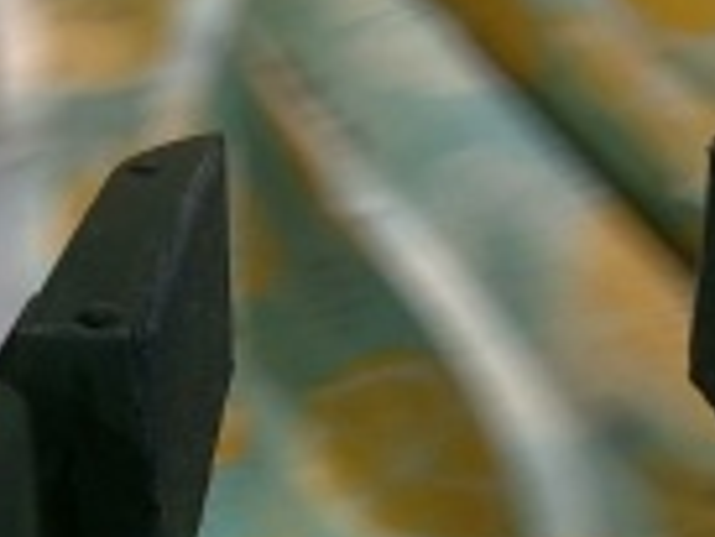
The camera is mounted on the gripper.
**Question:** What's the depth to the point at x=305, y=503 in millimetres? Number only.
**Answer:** 214

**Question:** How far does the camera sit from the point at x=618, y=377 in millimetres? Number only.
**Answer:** 207

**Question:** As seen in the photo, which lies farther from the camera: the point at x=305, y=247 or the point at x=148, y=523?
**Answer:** point at x=305, y=247

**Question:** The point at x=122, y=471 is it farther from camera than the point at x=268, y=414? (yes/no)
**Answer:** No

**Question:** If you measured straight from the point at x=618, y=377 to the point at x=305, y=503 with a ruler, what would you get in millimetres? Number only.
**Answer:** 62

